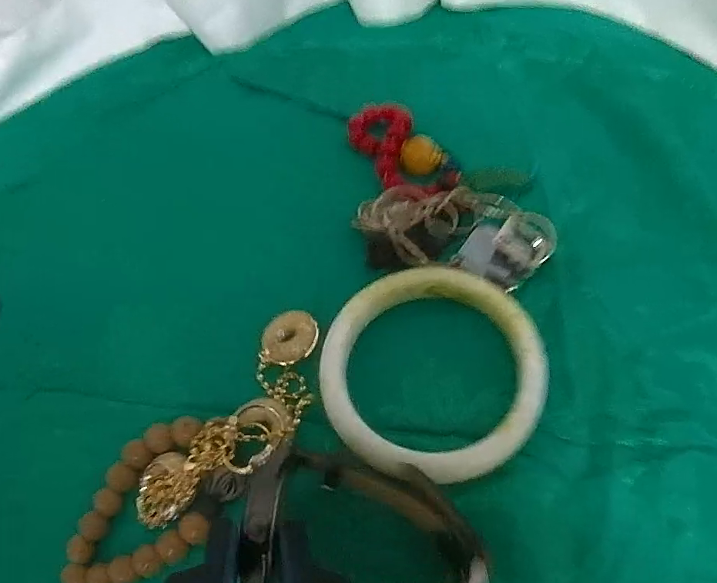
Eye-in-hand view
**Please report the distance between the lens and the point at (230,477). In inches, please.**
The camera is 5.6 in from the point at (230,477).

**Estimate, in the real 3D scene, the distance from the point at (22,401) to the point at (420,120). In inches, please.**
Roughly 9.6 in in a straight line.

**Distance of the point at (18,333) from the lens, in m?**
0.203 m from the camera.

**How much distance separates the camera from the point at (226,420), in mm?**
It's 153 mm away.

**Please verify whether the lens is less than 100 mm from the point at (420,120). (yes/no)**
no

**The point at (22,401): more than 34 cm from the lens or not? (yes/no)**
no

